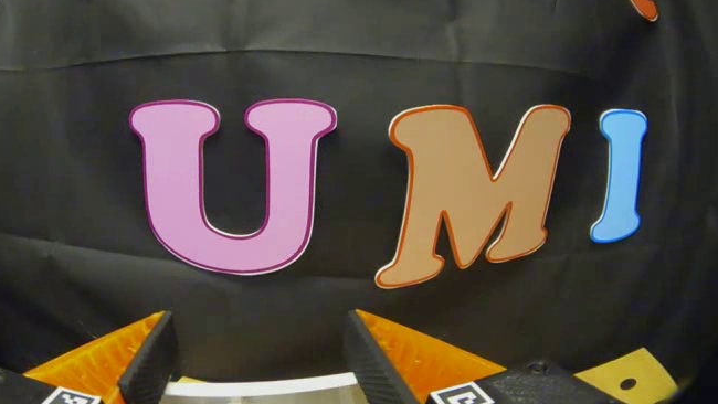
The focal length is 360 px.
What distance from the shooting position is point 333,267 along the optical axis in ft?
1.631

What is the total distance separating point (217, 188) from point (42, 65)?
40.3 cm

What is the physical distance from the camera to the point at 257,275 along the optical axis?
0.489 metres

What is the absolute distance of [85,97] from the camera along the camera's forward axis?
15.18 inches

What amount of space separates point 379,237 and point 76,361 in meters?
0.427

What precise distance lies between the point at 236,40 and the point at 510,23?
0.419 m

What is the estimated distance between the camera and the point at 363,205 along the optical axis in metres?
0.473

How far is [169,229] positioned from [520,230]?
1.782 feet

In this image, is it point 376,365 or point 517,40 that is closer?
point 376,365

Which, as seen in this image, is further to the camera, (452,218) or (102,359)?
(452,218)

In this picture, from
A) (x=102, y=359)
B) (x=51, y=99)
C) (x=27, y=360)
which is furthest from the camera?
(x=27, y=360)

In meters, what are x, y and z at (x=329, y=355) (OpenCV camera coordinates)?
(-0.031, 0.304, 0.554)

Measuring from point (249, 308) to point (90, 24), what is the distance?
0.585 m

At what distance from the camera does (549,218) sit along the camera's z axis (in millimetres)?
532

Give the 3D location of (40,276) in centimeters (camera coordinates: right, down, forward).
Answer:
(-54.9, 18.9, 42.3)

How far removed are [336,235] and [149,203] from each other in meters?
0.276

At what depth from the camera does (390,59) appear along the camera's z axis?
0.431 metres

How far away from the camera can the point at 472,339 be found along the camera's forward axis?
58.6cm

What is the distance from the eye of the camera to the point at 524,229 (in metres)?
0.526

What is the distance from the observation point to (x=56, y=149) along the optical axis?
15.59 inches

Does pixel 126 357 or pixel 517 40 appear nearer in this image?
pixel 126 357

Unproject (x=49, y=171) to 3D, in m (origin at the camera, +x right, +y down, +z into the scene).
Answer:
(-0.495, -0.037, 0.400)

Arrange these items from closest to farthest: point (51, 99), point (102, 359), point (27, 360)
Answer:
point (102, 359) < point (51, 99) < point (27, 360)
